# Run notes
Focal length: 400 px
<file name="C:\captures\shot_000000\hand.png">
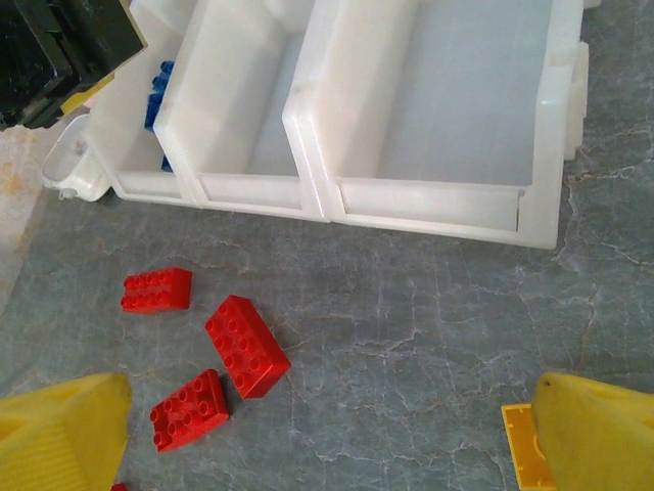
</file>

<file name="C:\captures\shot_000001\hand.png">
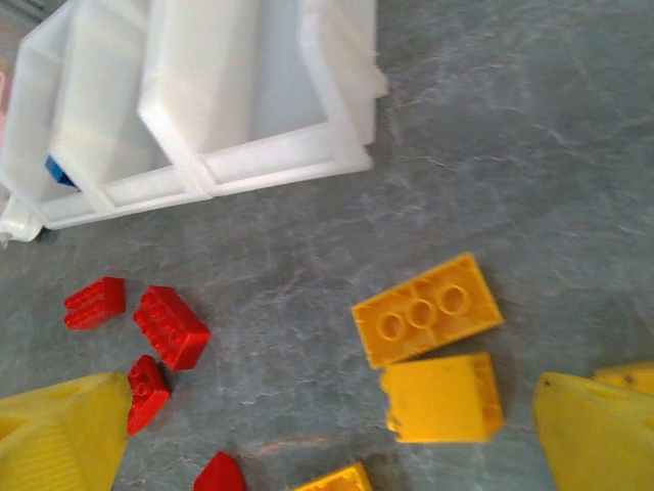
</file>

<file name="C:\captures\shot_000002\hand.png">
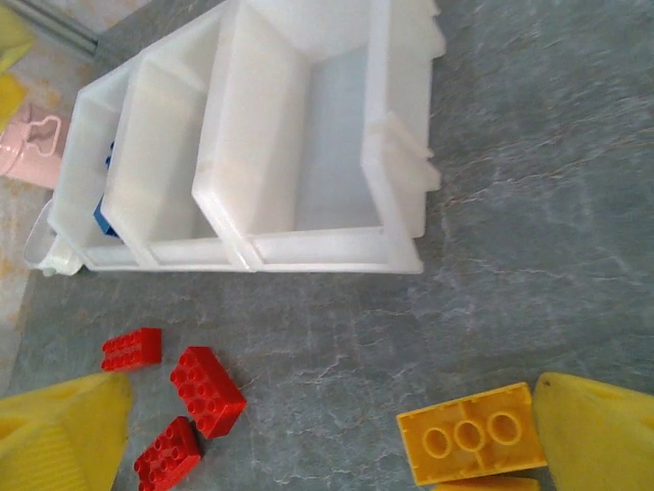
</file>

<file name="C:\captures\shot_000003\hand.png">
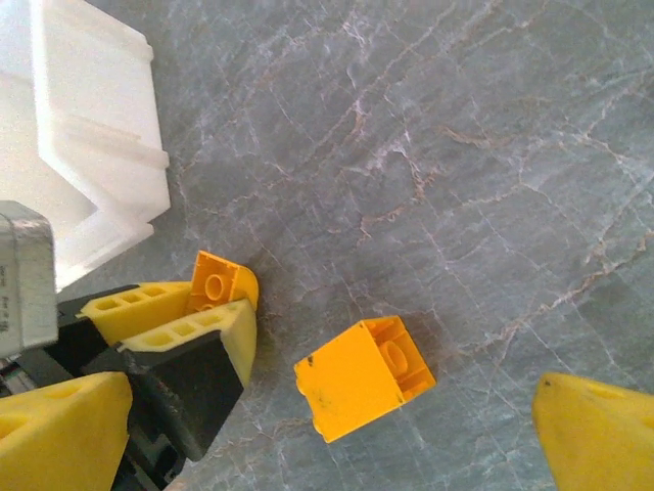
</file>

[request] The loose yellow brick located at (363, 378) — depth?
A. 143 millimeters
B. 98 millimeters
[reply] A
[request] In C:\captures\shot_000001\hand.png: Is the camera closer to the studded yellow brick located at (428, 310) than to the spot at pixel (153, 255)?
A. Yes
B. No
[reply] A
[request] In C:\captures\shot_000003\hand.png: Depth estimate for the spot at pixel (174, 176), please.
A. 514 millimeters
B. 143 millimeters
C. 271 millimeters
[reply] C
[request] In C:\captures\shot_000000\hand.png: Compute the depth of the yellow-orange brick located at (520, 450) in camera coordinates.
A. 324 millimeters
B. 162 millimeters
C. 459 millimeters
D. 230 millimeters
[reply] B
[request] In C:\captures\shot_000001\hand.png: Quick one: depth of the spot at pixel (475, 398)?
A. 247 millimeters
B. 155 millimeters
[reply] B
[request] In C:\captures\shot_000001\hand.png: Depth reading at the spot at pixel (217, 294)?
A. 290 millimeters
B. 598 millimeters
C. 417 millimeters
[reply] A
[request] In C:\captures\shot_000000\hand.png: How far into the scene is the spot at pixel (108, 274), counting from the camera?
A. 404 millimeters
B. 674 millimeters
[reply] A
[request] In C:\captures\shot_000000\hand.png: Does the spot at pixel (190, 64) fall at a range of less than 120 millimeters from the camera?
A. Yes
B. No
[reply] B
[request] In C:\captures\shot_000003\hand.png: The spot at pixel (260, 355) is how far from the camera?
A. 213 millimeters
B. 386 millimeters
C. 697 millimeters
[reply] A
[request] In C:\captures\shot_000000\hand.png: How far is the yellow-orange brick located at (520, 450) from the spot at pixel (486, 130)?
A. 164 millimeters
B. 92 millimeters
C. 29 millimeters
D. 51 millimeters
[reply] A
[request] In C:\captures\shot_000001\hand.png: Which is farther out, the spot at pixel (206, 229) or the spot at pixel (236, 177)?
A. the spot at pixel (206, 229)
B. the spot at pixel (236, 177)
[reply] A
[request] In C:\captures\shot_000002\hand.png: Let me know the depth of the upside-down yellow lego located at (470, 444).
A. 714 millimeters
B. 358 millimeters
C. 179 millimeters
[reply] C
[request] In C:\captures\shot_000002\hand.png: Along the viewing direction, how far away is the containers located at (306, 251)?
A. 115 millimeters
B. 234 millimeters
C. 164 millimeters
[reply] B
